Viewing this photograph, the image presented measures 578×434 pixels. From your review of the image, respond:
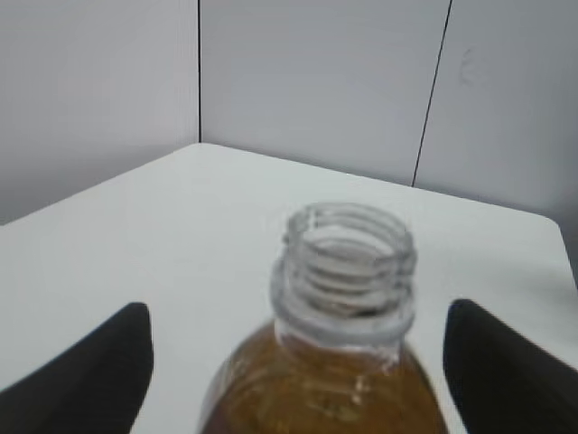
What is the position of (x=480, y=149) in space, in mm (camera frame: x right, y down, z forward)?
(260, -71, 606)

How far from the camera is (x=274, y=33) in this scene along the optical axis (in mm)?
657

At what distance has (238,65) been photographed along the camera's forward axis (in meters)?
0.698

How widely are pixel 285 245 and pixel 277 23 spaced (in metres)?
0.357

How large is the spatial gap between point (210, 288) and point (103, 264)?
4.18 inches

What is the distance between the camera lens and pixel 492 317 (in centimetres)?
10.5

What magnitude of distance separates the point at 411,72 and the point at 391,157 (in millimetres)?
122

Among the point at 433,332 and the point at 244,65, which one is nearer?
the point at 433,332

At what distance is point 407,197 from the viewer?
0.613m

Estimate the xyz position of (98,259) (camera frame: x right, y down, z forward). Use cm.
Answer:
(-17.9, 5.3, 42.0)

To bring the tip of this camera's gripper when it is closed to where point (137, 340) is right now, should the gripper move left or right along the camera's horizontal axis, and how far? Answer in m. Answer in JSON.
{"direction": "left", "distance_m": 0.039}

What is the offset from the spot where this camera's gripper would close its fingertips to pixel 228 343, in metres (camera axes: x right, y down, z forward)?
(-0.048, 0.070, 0.214)

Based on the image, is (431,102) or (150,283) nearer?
(150,283)

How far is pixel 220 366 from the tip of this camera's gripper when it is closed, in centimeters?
21.3

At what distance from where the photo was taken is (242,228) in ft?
1.633

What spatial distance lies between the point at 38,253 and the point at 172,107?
1.164 ft

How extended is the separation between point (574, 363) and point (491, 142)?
0.330 meters

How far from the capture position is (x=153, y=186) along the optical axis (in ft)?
1.907

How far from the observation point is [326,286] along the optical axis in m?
0.390

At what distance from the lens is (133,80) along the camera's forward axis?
632mm

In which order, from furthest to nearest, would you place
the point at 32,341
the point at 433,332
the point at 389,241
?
the point at 389,241 > the point at 433,332 > the point at 32,341

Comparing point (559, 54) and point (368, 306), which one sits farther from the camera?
point (559, 54)

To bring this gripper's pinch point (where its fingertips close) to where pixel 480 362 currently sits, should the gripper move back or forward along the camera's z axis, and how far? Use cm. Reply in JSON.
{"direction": "back", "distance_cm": 2.1}

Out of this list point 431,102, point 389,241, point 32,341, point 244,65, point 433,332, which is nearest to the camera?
point 32,341

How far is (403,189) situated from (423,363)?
34.5 centimetres

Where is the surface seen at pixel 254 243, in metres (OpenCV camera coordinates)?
(-0.037, 0.044, 0.469)

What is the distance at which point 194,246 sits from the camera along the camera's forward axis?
454 mm
